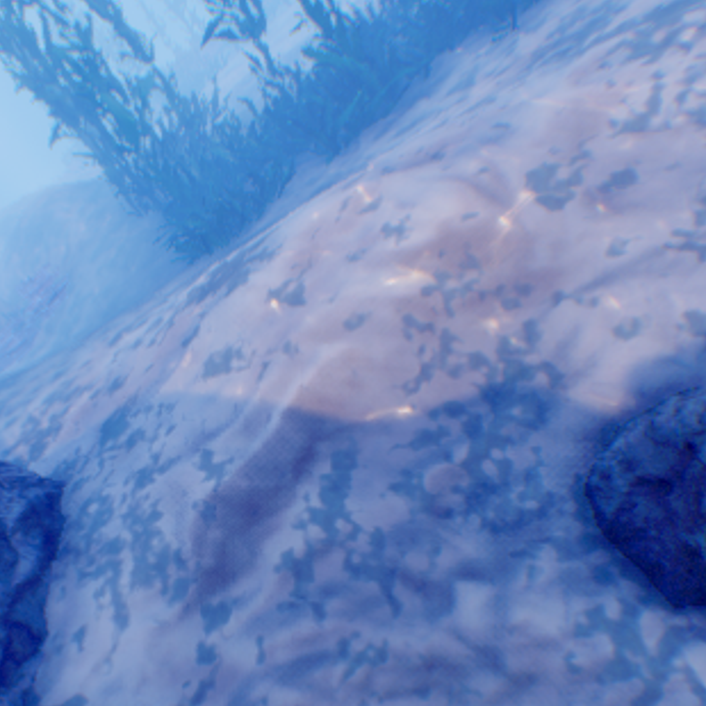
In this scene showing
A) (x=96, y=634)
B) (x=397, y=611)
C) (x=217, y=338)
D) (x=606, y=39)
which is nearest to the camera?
(x=397, y=611)

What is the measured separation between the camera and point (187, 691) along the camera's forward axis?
4.57 metres

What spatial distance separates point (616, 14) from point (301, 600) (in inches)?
289

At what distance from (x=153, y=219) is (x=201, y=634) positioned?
39.4ft

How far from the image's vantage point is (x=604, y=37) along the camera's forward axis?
27.9ft

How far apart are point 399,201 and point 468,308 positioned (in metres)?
1.44

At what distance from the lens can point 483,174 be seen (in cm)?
684

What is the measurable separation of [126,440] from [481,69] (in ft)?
23.7

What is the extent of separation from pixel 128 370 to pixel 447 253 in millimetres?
3588

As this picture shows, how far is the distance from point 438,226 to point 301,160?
7193 mm

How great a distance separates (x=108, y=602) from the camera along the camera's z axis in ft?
17.1

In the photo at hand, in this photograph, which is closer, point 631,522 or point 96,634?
point 631,522

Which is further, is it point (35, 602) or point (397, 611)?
point (35, 602)

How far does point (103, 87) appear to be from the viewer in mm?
12919

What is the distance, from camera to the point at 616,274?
19.8 ft

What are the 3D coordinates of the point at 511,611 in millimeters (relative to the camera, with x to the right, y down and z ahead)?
(979, 1650, 4622)

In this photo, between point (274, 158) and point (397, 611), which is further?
point (274, 158)

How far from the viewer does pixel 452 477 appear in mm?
5281

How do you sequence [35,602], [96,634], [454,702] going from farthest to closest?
[35,602] → [96,634] → [454,702]

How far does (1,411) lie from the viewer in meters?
9.38

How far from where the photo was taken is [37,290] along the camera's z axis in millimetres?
16557

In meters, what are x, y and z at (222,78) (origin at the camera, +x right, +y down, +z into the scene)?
(-5.06, -9.71, 28.65)

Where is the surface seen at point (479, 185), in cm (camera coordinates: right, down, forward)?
(97, -131, 680)
